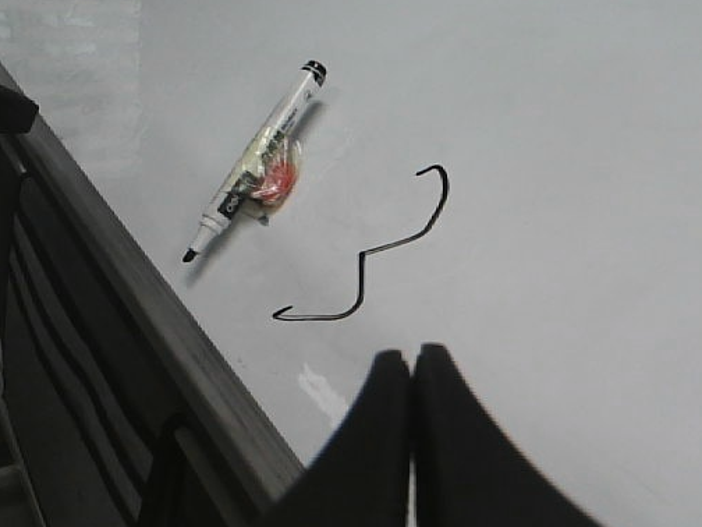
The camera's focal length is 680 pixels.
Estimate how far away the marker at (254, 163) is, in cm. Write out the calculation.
Real size ≈ 13.5 cm
Opposite edges: (190, 262), (319, 65)
Apparent size = √((319 - 190)² + (262 - 65)²) = 235 px
Distance = focal length × real size / apparent size = 680 × 13.5 / 235 = 39.1 cm
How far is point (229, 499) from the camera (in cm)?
33.2
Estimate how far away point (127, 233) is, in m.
0.429
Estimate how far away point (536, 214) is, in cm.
31.7
